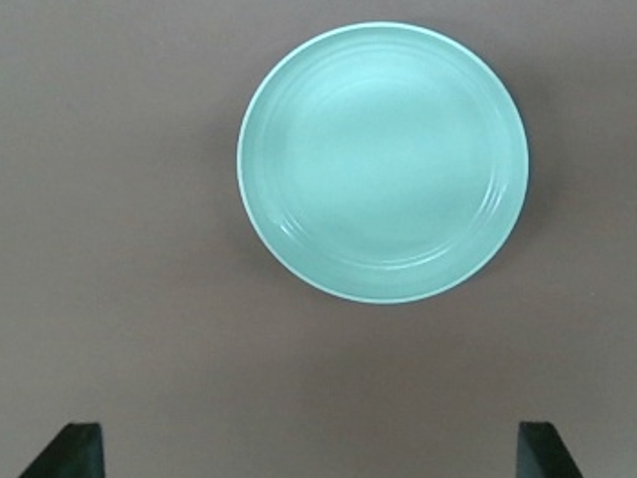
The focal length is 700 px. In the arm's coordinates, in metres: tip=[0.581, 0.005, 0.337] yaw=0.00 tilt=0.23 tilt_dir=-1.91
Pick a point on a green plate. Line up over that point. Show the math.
Green plate: at (384, 147)
Going straight down, the gripper lands at: (377, 117)
Gap right in the image ≈ 0.005 m
Gap up in the image ≈ -0.021 m
Image right, in the arm's axes = (cos(yaw), sin(yaw)) = (cos(0.00), sin(0.00)) = (1.000, 0.000)
Image up, in the arm's axes = (-sin(yaw), cos(yaw)) = (0.000, 1.000)
Move = gap right × image right + gap up × image up = 0.005 × (1.000, 0.000) + (-0.021) × (0.000, 1.000) = (0.005, -0.021) m
Goal = tip + move = (0.581, 0.005) + (0.005, -0.021) = (0.586, -0.016) m
Distance to move = √(0.005² + (-0.021)²) = 0.022 m
Lined up to begin with (within 0.02 m)? 0.022 ≥ 0.02, so no
